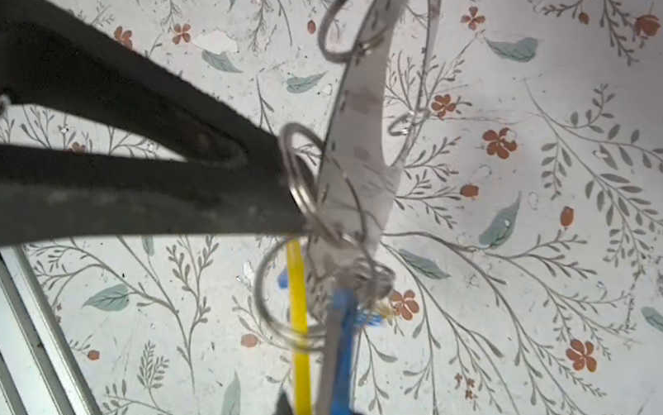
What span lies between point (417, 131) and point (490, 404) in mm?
136

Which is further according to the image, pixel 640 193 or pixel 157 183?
pixel 640 193

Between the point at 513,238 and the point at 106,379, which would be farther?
the point at 106,379

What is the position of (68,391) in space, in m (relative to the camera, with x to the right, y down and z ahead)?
(-0.162, 0.103, 0.356)

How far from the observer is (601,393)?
0.281 metres

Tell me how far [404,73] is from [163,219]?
25.1 cm

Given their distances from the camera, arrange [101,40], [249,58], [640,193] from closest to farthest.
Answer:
[101,40]
[640,193]
[249,58]

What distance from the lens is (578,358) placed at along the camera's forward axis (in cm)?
28.4

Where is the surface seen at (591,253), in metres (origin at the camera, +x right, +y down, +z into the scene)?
(0.129, 0.019, 0.285)

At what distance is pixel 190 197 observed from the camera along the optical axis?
0.280 ft

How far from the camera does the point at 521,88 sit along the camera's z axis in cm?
29.7

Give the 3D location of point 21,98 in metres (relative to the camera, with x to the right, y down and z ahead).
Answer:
(-0.064, -0.021, 0.111)

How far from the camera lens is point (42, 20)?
0.349ft

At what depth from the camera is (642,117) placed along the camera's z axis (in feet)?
0.924

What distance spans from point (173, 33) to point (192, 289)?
155 millimetres

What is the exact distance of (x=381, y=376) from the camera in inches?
12.14

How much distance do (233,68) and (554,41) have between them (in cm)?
19.0

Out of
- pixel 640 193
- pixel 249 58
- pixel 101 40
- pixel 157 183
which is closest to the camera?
pixel 157 183

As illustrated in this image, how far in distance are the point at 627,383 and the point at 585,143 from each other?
109 millimetres

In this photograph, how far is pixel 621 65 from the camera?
0.285 m

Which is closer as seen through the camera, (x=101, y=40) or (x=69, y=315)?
(x=101, y=40)

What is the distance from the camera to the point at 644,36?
0.283 metres
